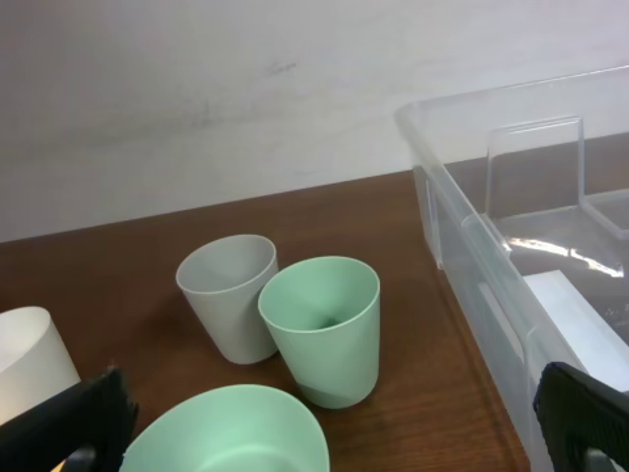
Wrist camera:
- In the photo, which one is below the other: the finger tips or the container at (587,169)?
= the finger tips
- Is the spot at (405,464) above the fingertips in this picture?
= no
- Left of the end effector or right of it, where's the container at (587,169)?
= right
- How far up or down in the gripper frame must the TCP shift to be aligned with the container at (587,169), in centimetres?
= 5.8 down
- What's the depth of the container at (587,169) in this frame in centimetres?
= 43.8
